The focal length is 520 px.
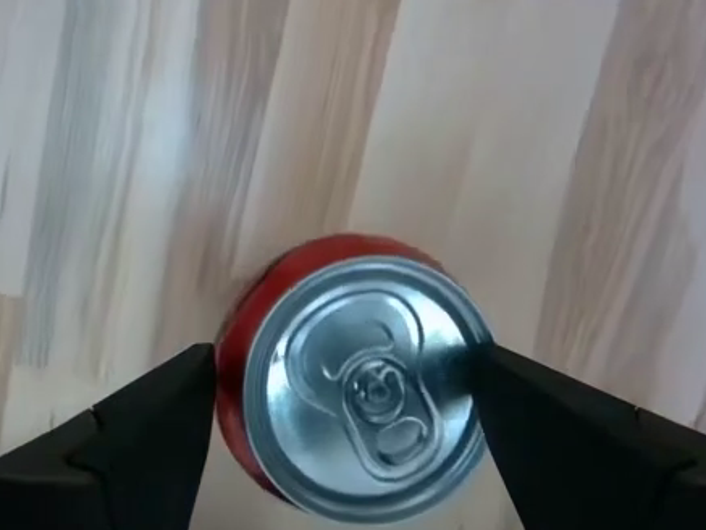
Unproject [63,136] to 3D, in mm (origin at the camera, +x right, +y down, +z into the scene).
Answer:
(-116, -52, 199)

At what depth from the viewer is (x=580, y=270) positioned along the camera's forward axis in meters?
0.229

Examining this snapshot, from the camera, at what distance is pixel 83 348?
0.221 metres

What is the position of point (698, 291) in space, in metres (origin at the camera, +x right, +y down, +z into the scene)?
(0.145, 0.012, 0.236)

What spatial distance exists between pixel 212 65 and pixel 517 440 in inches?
6.74

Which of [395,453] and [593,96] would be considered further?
[593,96]

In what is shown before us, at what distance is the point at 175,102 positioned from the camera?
0.655 feet

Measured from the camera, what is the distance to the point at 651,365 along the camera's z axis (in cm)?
24.4

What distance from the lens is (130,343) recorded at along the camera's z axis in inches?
8.74

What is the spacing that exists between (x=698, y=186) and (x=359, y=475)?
194 millimetres

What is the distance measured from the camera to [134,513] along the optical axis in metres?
0.064

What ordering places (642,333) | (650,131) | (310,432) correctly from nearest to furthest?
(310,432), (650,131), (642,333)

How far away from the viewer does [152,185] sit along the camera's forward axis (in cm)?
20.6

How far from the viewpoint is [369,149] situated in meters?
0.210

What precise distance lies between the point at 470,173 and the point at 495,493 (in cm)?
15.2

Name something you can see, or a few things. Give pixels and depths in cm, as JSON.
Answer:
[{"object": "red cola can", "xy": [364, 391], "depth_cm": 10.6}]

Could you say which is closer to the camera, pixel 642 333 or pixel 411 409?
pixel 411 409

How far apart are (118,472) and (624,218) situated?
8.65 inches
